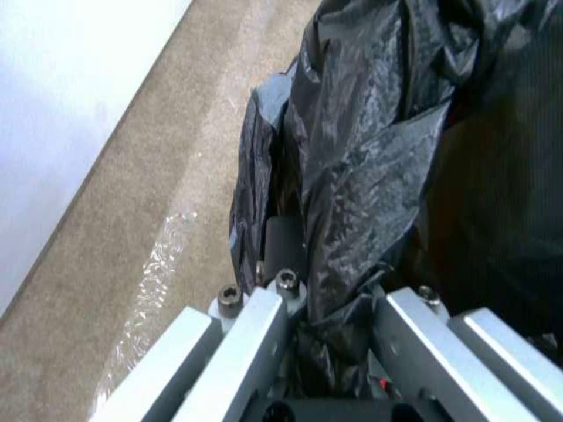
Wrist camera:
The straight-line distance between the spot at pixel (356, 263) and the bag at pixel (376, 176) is 0.8 in.
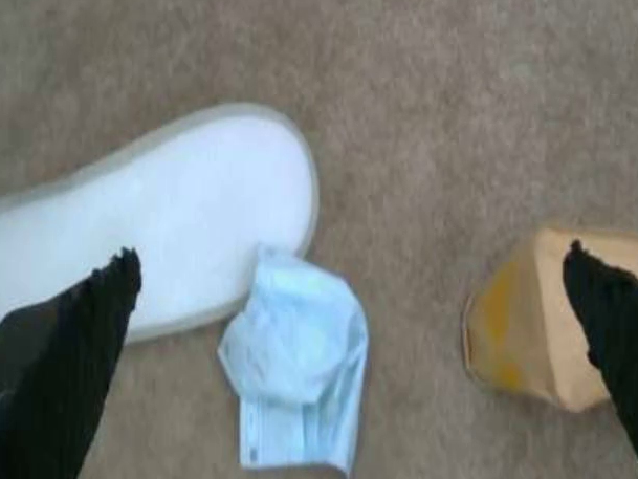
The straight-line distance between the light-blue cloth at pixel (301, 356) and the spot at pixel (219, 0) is 11.2 in.
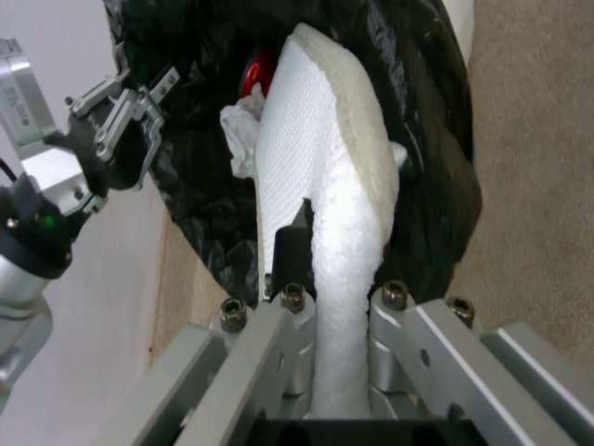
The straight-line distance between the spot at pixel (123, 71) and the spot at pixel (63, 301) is 23.6 in.
